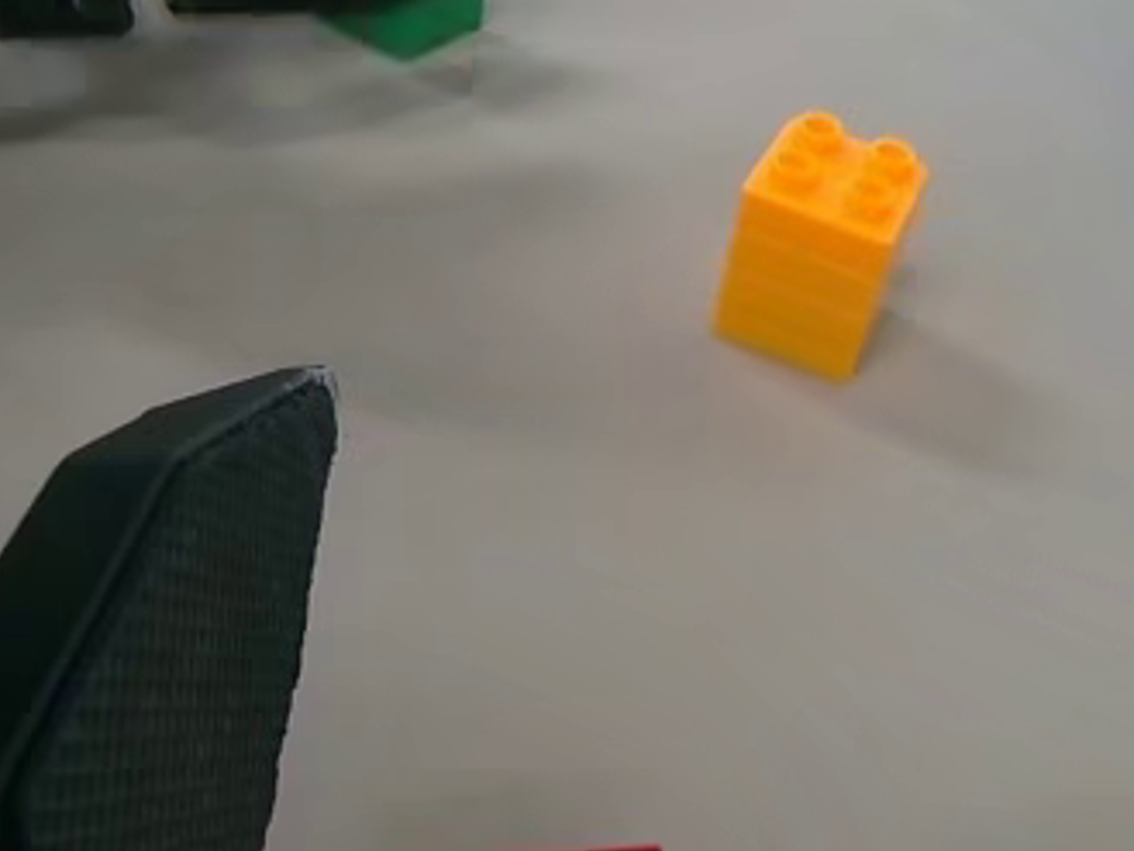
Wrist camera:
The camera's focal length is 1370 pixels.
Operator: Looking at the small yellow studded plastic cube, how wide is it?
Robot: Roughly 3 cm.
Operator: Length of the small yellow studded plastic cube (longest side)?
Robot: Roughly 5 cm.
